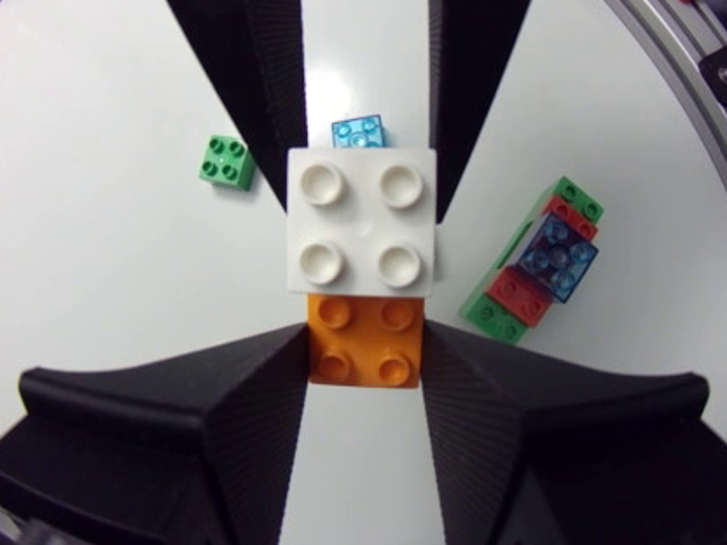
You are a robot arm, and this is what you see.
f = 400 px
Query: please estimate depth for the white square
Reply in plain English.
Result: Maybe 0.081 metres.
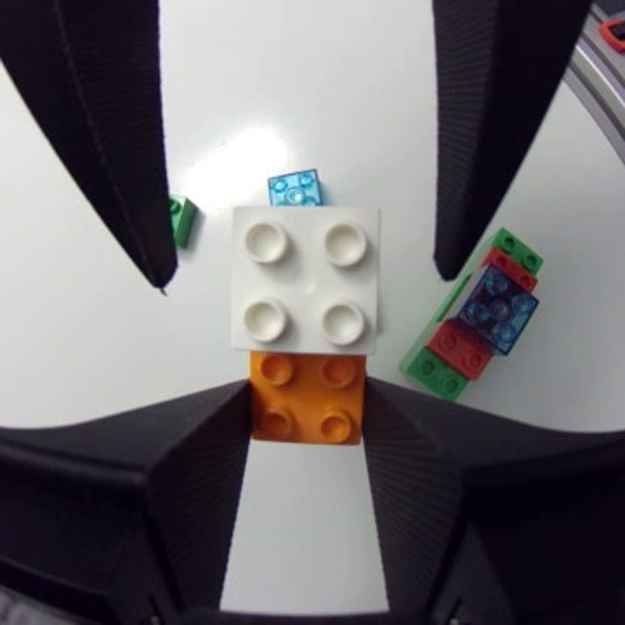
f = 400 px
Query: please estimate depth for the orange brick seen at <308, 384>
Reply in plain English.
Result: Maybe 0.100 metres.
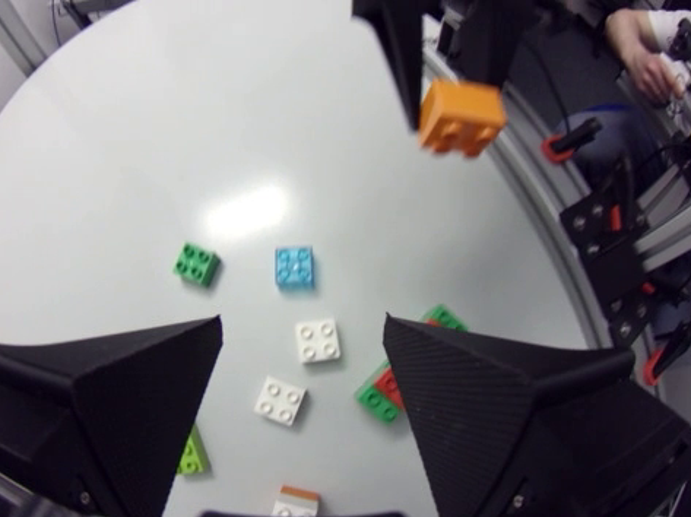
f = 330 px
Query: please estimate depth for the white square seen at <317, 333>
Reply in plain English.
Result: Maybe 0.250 metres.
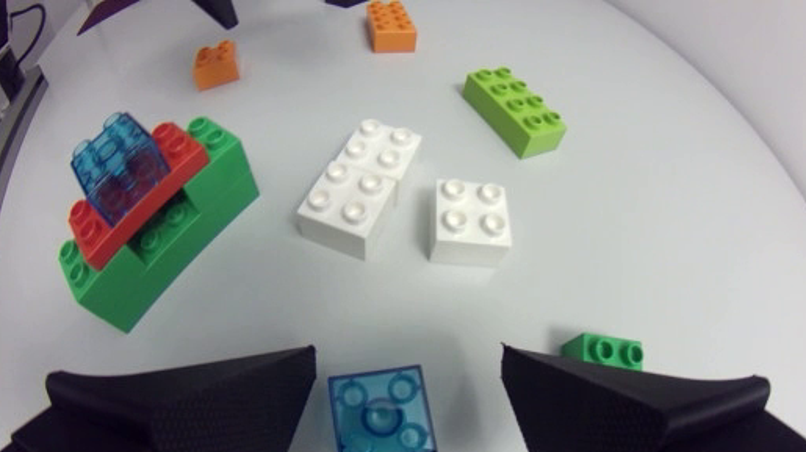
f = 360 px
Query: please estimate depth for the white brick seen at <470, 226>
Reply in plain English.
Result: Maybe 0.142 metres.
